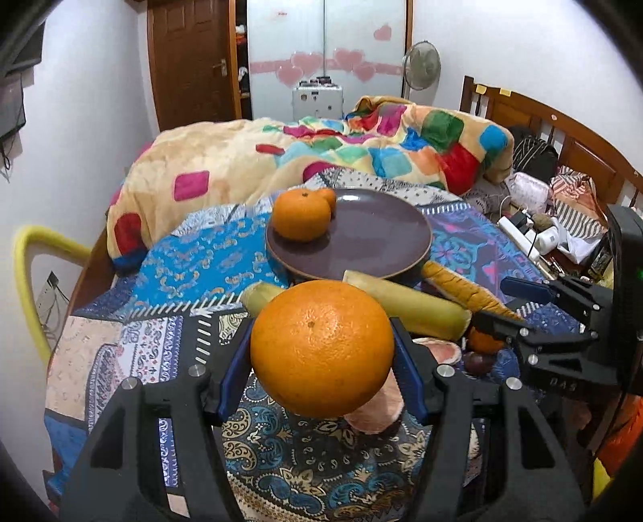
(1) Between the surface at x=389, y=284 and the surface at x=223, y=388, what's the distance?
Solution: 141 mm.
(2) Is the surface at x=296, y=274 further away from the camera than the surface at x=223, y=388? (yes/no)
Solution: Yes.
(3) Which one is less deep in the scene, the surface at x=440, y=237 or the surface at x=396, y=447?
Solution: The surface at x=396, y=447.
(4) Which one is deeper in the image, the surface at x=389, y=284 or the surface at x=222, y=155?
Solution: The surface at x=222, y=155.
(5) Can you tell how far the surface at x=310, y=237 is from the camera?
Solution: 269 mm.
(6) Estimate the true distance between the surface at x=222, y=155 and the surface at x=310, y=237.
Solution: 467 mm.
